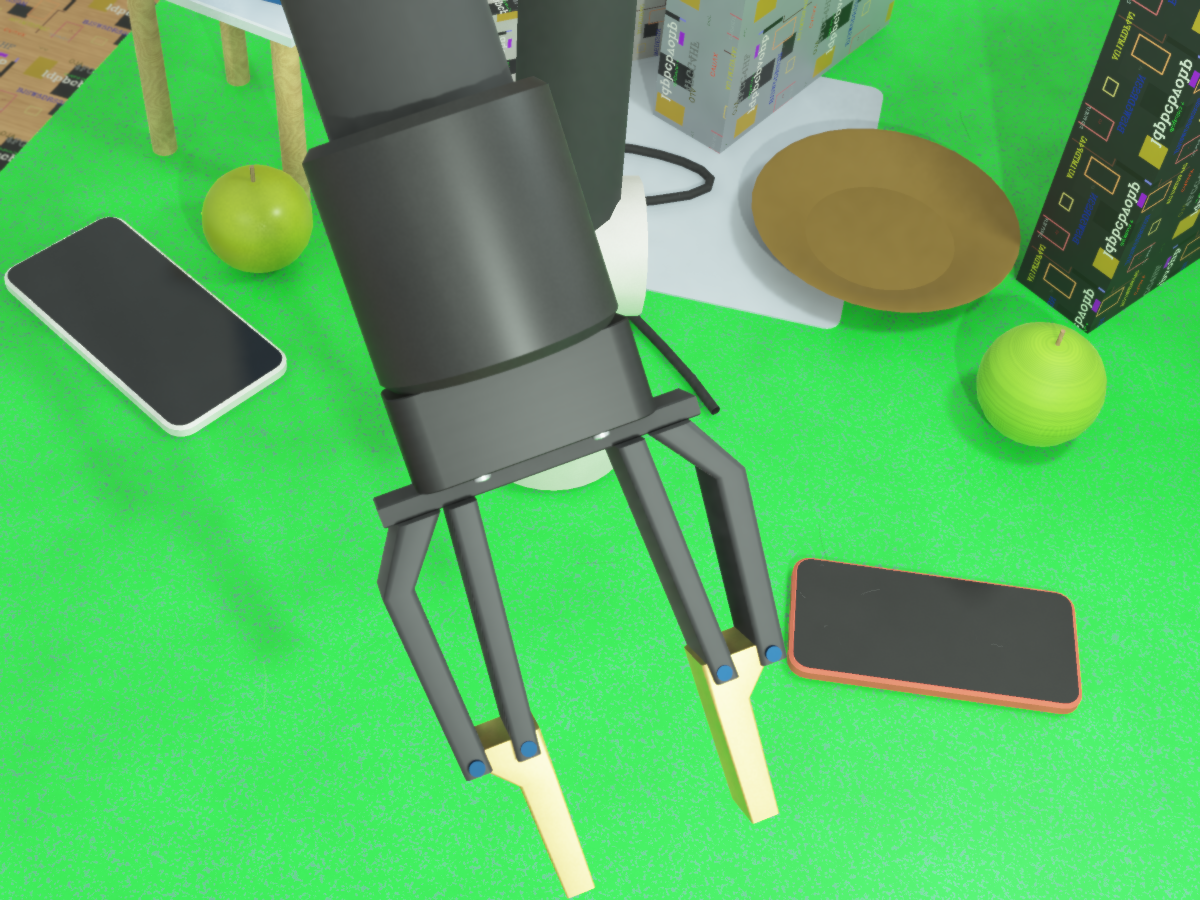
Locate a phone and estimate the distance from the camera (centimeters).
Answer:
[146, 325], 89.2 centimeters

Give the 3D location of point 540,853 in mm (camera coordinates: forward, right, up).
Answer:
(721, -26, -177)

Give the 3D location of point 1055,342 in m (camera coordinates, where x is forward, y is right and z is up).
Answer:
(0.859, 0.239, 0.056)

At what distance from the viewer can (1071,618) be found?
0.81 metres

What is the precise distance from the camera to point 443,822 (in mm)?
727

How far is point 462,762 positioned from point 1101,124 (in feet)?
1.92

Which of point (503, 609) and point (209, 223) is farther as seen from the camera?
point (209, 223)

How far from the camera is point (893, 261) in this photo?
973 mm

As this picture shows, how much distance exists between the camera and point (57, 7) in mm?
2580

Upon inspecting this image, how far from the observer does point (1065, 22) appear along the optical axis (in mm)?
1152

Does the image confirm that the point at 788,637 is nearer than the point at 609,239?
No

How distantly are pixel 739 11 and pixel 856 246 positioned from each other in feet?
0.51

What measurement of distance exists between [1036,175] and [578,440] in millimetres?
691

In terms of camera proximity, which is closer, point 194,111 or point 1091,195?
point 1091,195

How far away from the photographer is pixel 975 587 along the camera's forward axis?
0.82m

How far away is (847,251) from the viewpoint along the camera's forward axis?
0.98 meters

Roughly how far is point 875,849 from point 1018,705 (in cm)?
10.7

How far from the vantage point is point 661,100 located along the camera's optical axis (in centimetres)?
103.7
